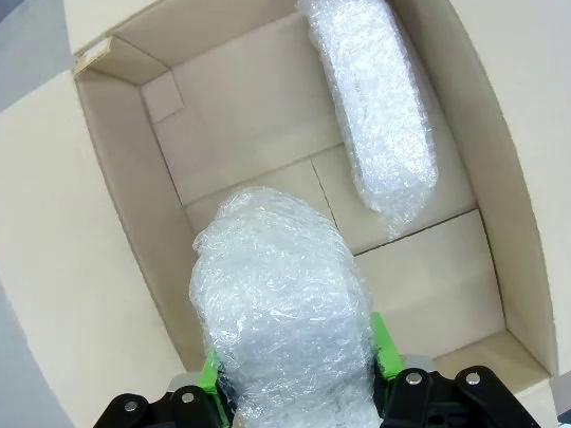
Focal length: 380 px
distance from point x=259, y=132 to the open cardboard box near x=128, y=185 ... 12.0 centimeters
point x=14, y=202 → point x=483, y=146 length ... 34.6 centimeters
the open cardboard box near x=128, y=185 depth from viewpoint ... 26.4 centimeters
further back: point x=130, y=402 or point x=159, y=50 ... point x=159, y=50
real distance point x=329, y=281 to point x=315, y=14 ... 19.4 centimeters
